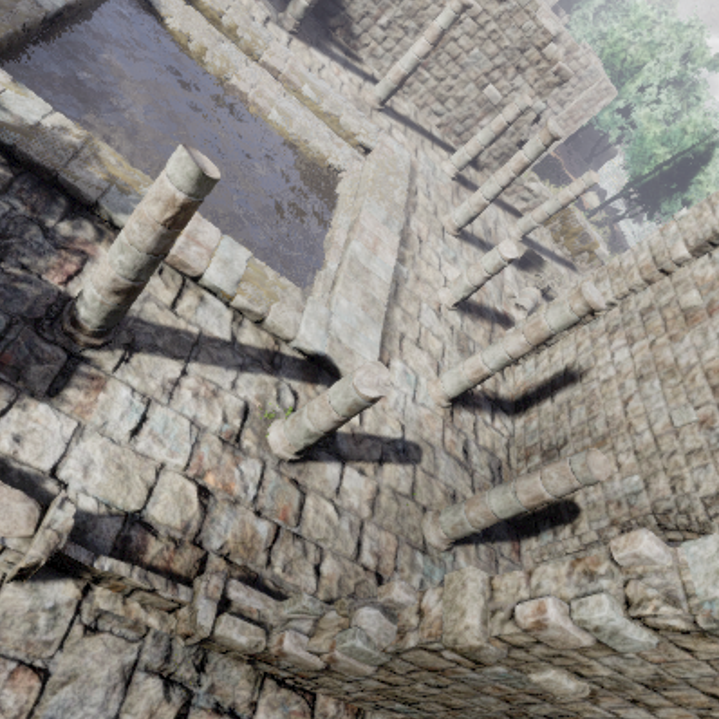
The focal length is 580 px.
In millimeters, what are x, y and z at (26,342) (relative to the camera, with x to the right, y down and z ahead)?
(-4255, -210, 7165)

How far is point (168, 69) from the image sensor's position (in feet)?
42.3

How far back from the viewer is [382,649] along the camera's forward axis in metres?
6.18

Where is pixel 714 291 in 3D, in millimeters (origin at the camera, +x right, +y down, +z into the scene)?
(7333, -1381, 12437)

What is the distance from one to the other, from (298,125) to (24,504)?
12.8m

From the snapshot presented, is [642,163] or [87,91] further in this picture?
[642,163]

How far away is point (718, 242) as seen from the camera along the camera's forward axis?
42.3 feet

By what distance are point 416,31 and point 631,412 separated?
48.3 ft

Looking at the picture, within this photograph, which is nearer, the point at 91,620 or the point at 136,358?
the point at 91,620

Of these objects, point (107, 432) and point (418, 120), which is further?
point (418, 120)

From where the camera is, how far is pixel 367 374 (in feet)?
26.4

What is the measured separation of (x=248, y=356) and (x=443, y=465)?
4786mm

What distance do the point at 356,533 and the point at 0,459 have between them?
5.33m

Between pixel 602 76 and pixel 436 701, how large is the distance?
108 ft

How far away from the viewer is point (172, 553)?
23.4 ft

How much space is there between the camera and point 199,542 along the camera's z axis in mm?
7454

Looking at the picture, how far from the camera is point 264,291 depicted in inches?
405

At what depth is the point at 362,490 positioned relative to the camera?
32.6ft

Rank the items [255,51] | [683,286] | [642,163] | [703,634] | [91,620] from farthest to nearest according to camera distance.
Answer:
1. [642,163]
2. [255,51]
3. [683,286]
4. [91,620]
5. [703,634]

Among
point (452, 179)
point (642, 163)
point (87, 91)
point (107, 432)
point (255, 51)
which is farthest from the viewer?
point (642, 163)

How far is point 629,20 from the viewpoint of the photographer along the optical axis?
159ft

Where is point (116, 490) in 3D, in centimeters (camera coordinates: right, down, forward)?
(-305, 164, 703)

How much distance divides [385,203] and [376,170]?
119cm
